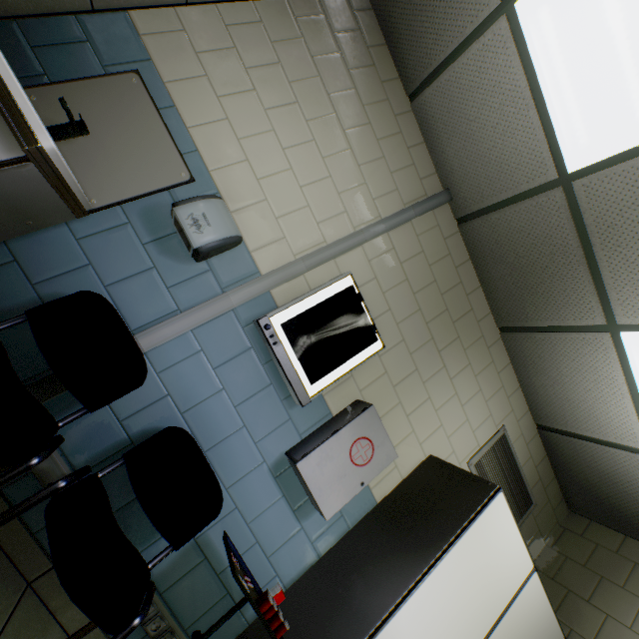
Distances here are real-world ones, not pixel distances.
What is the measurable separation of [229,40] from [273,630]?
3128 millimetres

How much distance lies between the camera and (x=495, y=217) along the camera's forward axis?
2338 mm

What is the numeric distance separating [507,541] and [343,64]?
3232 millimetres

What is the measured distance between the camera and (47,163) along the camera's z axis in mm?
1070

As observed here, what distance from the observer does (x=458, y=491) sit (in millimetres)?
1959

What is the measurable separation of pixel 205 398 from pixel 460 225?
2307mm

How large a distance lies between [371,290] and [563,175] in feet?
4.31

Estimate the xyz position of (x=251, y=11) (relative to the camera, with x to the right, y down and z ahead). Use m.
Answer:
(-0.42, -1.89, 1.96)

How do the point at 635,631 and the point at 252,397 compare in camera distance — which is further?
the point at 635,631

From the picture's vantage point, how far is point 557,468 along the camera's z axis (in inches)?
117

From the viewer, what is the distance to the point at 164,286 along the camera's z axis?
170 cm

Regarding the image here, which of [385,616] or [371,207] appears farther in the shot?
[371,207]

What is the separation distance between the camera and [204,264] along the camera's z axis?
70.2 inches

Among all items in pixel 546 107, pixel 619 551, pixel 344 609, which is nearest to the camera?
pixel 344 609

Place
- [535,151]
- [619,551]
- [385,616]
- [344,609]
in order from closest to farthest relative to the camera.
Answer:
1. [385,616]
2. [344,609]
3. [535,151]
4. [619,551]

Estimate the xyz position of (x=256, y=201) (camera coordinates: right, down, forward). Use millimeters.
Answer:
(-382, -713, 1925)

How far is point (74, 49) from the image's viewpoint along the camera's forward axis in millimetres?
1571

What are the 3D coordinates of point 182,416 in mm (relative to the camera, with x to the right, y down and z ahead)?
(-733, 520, 1705)

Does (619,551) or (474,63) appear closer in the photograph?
(474,63)

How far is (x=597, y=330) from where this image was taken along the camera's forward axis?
2154 millimetres

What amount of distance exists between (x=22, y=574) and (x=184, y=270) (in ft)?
5.02

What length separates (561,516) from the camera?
306 cm

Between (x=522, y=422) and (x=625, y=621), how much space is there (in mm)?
1399
